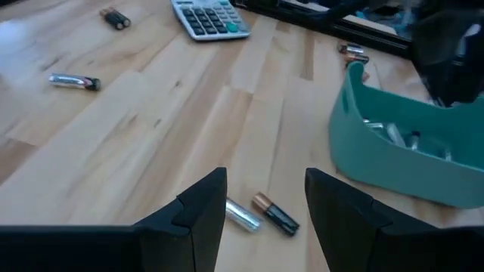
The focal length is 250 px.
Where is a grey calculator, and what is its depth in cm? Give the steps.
Location: (212, 21)
Endpoints: (179, 20), (243, 20)
Size in pixels = 243 - 179 = 64 px
Actual size: about 12.4 cm
Distance = focal length * actual size / size in pixels = 250 * 12.4 / 64 = 48.4 cm
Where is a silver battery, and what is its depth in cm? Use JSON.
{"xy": [237, 212], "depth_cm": 22.0}
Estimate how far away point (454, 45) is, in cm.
20.1
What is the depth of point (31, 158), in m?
0.225
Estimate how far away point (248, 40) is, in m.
0.466
